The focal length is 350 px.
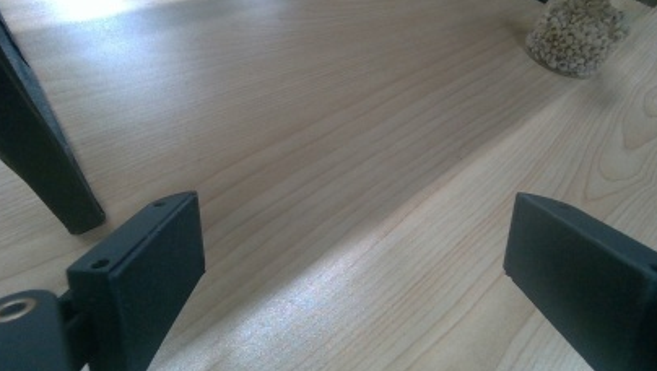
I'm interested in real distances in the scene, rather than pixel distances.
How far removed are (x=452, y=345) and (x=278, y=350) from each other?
0.223 feet

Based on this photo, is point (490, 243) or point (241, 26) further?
point (241, 26)

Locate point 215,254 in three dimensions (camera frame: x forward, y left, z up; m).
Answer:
(0.145, 0.047, -0.029)

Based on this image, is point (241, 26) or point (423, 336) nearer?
point (423, 336)

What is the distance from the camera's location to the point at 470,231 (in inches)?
6.81

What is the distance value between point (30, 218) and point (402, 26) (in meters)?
0.272

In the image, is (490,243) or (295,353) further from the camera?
(490,243)

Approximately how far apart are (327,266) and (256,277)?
0.030 m

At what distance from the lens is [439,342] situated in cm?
13.9

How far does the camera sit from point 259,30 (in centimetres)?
24.8

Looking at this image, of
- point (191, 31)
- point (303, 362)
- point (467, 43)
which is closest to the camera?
point (303, 362)

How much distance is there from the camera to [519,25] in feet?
1.060

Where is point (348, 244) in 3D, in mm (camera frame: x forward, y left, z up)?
(158, -9, -27)

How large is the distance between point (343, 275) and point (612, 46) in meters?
0.273

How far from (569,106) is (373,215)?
189 mm

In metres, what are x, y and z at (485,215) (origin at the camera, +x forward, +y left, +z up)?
(0.181, -0.080, -0.015)

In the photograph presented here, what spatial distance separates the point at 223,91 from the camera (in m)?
0.204

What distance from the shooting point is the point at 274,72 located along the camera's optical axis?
8.77 inches

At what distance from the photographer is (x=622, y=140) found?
0.239 m

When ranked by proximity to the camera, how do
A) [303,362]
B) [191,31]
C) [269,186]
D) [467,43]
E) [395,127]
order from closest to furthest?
[303,362] → [269,186] → [395,127] → [191,31] → [467,43]

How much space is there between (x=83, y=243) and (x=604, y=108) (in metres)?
0.335

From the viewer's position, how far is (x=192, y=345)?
12.3cm

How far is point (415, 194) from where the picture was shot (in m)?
0.182
